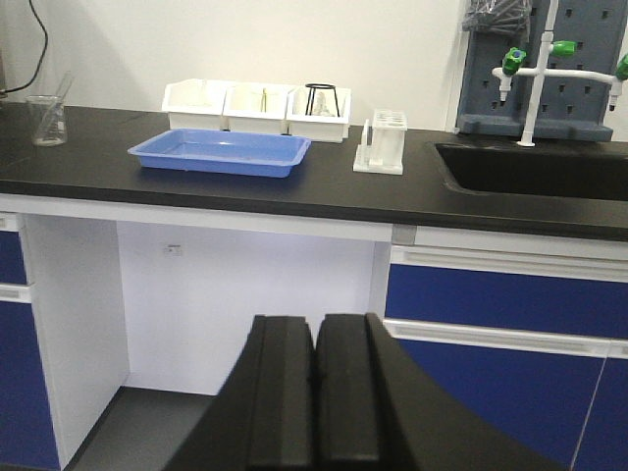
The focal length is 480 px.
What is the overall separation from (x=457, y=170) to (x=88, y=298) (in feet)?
3.181

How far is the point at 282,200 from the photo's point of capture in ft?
2.622

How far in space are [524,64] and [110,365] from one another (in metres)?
1.387

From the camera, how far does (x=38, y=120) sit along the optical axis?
1050mm

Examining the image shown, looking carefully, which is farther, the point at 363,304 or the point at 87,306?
the point at 363,304

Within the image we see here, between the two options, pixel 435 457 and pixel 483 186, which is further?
pixel 483 186

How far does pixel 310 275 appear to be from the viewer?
126.2 centimetres

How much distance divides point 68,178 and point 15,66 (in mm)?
928

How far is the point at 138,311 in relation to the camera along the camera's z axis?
135.0cm

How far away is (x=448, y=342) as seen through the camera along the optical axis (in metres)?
0.878

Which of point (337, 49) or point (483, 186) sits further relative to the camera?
point (337, 49)

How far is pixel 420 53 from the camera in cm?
139.1

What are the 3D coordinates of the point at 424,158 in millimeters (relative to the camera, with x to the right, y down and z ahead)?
(259, -144, 1107)

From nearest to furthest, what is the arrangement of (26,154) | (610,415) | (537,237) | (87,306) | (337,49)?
1. (537,237)
2. (610,415)
3. (26,154)
4. (87,306)
5. (337,49)

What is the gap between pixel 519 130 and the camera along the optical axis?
1.328 metres

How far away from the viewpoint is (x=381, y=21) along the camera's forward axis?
1.371 m

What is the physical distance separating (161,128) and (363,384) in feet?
4.279

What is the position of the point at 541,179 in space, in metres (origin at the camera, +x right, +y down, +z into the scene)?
(0.594, -0.110, 1.259)

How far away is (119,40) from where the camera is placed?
1.467 m

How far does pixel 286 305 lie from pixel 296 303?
0.098 ft

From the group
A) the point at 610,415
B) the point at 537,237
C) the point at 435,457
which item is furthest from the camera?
the point at 610,415

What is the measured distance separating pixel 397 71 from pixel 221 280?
0.781 m

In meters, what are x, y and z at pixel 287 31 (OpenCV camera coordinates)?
(-0.069, -0.550, 1.407)
